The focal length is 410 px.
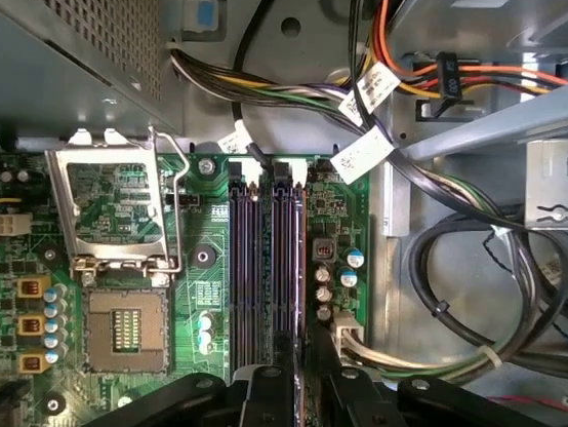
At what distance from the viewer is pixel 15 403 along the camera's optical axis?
195 mm

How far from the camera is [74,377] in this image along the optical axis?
0.645 feet

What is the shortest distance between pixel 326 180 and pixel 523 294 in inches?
3.75

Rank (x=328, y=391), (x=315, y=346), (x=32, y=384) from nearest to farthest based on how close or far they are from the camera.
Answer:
1. (x=328, y=391)
2. (x=315, y=346)
3. (x=32, y=384)

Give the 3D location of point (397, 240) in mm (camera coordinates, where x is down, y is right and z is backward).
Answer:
(14, 58, -210)

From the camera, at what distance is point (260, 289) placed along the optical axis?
0.631 feet

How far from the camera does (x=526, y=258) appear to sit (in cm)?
16.3

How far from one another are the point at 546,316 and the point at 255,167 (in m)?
0.136

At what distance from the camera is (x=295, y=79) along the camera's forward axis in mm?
204

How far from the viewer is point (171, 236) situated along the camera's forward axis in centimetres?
19.2

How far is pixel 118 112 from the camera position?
0.140 meters

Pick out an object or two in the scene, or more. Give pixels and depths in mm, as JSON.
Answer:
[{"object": "ram", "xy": [298, 305], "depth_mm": 172}, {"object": "CPU socket", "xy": [125, 334], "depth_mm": 196}, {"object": "green motherboard", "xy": [202, 276], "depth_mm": 197}]

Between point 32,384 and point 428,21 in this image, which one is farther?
point 32,384

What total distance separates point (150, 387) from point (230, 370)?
0.043 metres

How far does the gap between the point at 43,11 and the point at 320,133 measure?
14.4cm

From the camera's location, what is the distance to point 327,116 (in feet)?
0.676

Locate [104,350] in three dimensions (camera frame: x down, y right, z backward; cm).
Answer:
(6.7, -8.8, -19.4)

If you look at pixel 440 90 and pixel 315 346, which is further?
pixel 440 90
